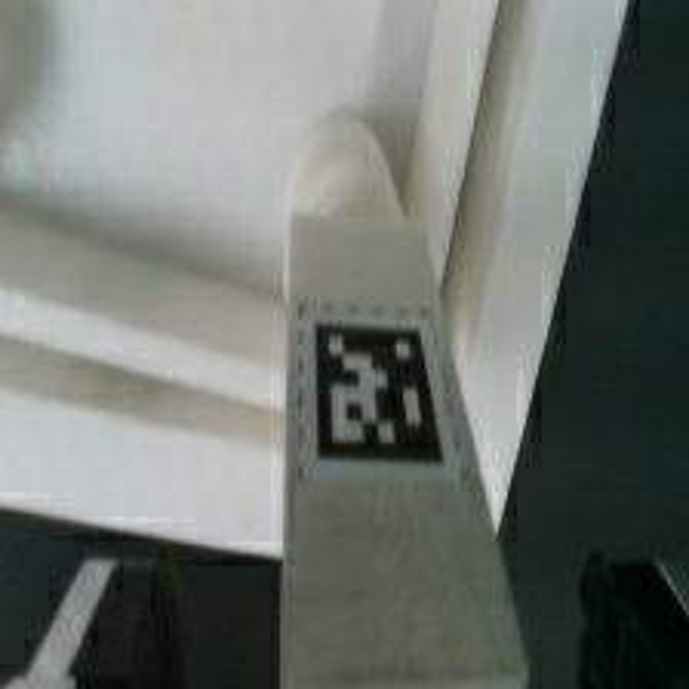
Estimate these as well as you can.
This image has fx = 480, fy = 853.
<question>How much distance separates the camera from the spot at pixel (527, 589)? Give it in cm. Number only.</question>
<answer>20.0</answer>
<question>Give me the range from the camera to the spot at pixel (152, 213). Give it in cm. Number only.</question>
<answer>14.4</answer>
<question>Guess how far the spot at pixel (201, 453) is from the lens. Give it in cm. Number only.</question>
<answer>13.6</answer>
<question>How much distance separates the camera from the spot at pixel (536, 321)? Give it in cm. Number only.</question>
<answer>13.6</answer>
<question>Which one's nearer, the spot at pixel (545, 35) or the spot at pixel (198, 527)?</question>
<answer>spot at pixel (545, 35)</answer>
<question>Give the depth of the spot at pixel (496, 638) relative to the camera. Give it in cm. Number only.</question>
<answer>6.1</answer>
